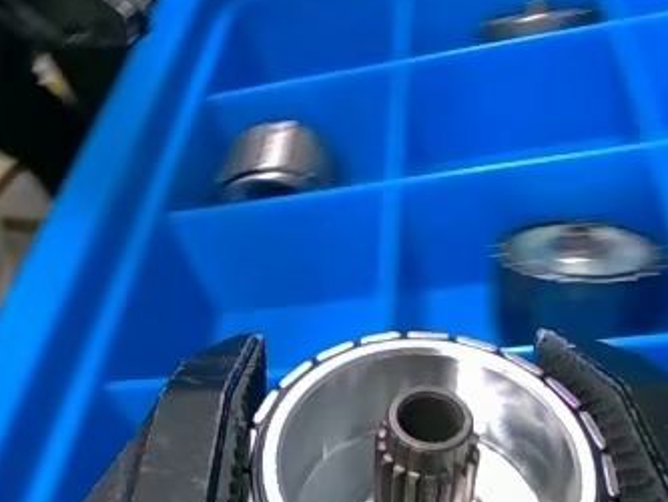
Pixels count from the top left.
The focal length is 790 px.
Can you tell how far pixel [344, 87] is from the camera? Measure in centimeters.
19.5cm

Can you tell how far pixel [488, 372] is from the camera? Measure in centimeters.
8.5cm

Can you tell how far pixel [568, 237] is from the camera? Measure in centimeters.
15.5cm

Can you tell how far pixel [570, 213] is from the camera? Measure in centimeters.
16.6cm

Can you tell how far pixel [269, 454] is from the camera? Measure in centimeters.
7.8cm

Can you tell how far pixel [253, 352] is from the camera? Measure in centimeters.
9.1cm

